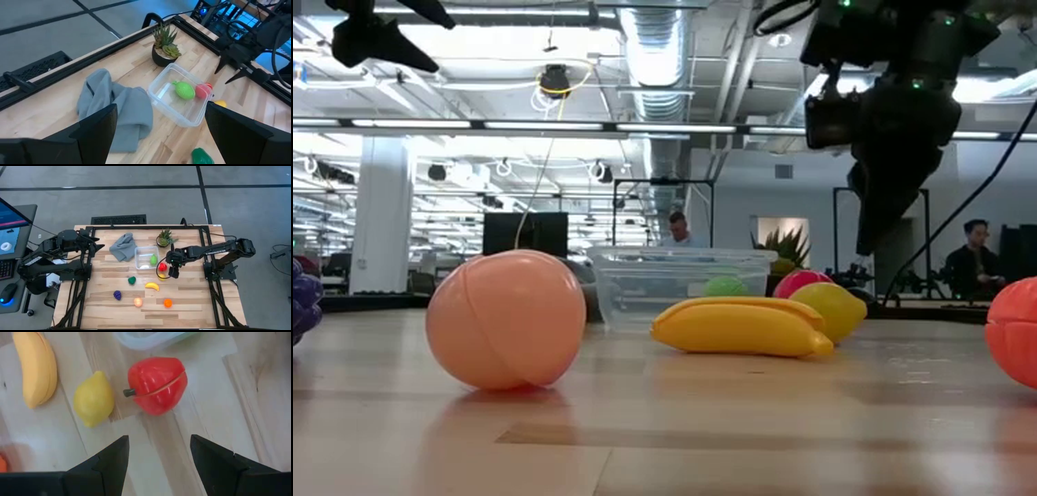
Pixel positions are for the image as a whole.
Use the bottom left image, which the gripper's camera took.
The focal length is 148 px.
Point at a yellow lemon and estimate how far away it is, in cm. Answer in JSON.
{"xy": [93, 398], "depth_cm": 15.0}
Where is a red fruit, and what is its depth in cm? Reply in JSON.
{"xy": [156, 384], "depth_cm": 13.5}
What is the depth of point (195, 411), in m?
0.180
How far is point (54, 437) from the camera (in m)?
0.196
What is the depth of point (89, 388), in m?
0.152
